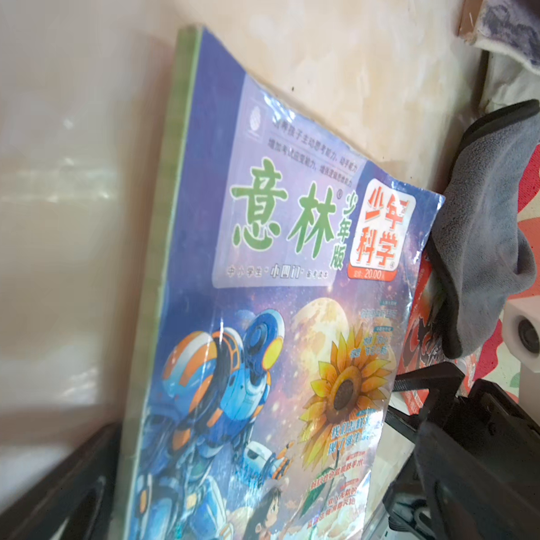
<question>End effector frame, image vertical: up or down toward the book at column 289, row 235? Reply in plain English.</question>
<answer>Nudge it up.</answer>
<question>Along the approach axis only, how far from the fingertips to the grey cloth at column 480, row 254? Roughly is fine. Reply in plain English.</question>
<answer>Approximately 9 inches.</answer>
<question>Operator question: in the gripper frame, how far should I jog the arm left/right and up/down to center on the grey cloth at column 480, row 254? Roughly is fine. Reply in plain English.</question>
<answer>Shift 9 inches to the right and 2 inches down.</answer>
